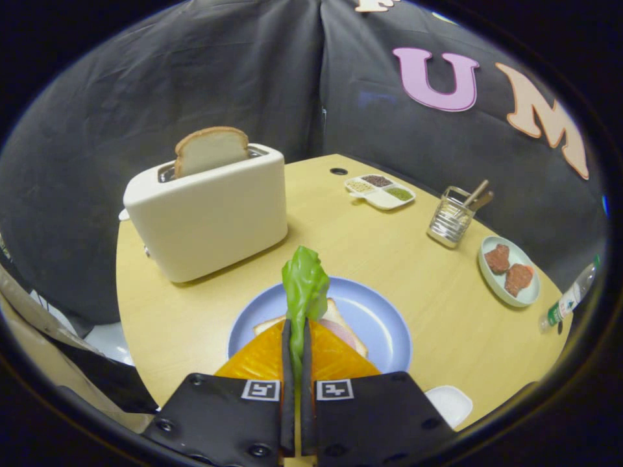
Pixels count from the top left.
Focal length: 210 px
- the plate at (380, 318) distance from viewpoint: 23.3 centimeters
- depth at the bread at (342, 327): 20.9 centimeters
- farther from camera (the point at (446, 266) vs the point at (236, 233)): the point at (446, 266)
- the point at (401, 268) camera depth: 32.4 centimeters
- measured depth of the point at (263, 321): 22.2 centimeters
